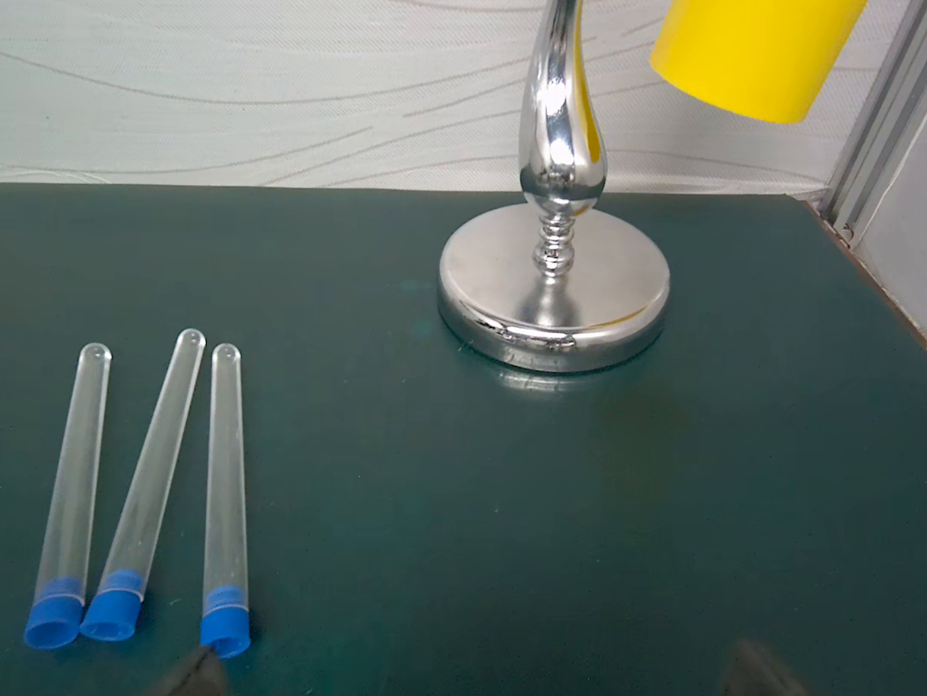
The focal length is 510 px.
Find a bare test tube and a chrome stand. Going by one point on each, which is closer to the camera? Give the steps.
Bare test tube: at (112, 616), depth ≈ 18.7 cm
Chrome stand: at (568, 306), depth ≈ 29.9 cm
Depths: 18.7 < 29.9
Closer: bare test tube
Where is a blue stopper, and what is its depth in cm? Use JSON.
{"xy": [223, 610], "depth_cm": 19.0}
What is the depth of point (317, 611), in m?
0.195
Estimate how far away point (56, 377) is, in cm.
28.0
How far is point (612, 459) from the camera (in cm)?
24.8
